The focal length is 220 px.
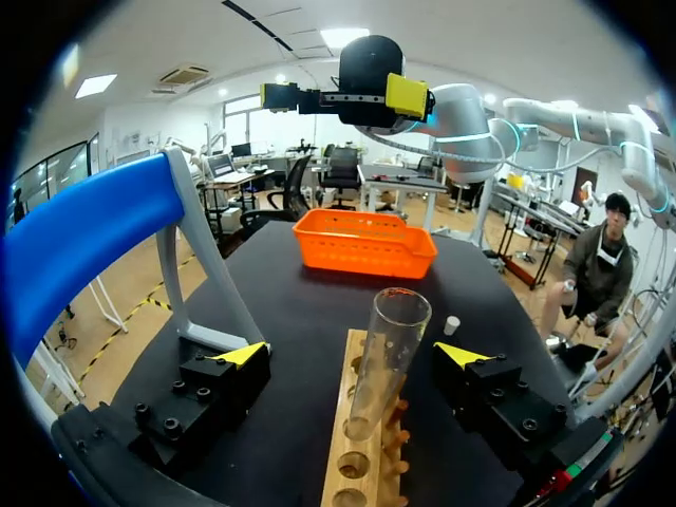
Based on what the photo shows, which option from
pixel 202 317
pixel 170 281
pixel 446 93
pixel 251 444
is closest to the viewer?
pixel 251 444

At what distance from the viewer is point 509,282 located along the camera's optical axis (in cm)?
185.3

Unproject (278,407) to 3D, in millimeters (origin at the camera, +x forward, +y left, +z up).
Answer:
(212, 82, -166)

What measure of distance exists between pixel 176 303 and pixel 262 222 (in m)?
1.110

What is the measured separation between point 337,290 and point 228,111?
21.965ft

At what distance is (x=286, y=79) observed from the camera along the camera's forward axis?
3333 millimetres

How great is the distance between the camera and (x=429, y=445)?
17.4 centimetres

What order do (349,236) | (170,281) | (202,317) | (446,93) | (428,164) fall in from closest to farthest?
(170,281) → (446,93) → (202,317) → (349,236) → (428,164)

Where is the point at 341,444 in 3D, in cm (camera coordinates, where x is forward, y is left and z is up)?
(12.0, 0.5, -12.6)

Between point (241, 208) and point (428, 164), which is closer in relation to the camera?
point (241, 208)

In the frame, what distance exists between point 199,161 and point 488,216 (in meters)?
5.102

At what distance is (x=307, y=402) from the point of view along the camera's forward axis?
0.732ft

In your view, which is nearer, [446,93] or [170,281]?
[170,281]

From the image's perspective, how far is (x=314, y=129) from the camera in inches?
177.07

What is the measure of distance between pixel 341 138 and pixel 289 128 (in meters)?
1.312

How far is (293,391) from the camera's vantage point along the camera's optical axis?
9.22 inches

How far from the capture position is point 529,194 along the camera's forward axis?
2.980 m

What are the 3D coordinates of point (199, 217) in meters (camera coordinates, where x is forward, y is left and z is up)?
(0.176, 0.143, 0.045)

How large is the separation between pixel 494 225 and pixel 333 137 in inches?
153.46

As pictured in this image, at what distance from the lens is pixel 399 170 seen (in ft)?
7.511

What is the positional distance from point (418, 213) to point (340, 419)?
143.82 inches

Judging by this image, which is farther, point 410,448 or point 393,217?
point 393,217

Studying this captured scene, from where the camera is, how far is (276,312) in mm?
353
